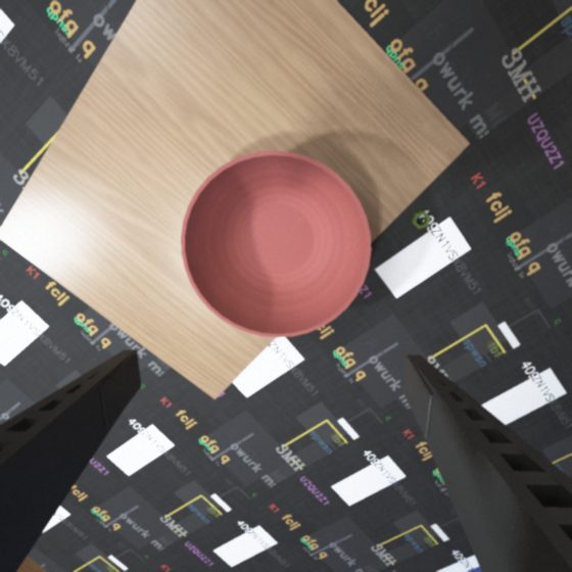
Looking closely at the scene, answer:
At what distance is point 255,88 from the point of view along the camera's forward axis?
0.288 meters

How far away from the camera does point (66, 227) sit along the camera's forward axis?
0.334m

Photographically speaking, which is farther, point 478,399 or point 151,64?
point 478,399

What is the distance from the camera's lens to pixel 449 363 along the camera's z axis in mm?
358

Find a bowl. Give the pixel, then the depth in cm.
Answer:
(276, 243), 32.4 cm

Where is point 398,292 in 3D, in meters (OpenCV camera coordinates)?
(0.103, 0.006, 0.338)

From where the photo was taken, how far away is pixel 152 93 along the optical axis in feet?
0.964

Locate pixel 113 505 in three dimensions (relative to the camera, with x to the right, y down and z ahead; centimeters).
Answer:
(-20.9, 26.5, 44.7)

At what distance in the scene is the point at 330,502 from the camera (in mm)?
425

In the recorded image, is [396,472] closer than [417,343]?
No

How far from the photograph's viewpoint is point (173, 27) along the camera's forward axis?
0.912 ft

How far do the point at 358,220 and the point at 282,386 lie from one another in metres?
0.191

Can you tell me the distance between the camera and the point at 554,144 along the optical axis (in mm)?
290

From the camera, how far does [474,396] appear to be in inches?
14.52

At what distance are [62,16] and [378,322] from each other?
14.08 inches

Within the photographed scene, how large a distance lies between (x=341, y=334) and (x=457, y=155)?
0.598ft

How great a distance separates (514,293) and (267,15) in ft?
1.005

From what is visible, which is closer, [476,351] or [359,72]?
[359,72]

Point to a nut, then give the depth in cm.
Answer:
[424,223], 31.2 cm
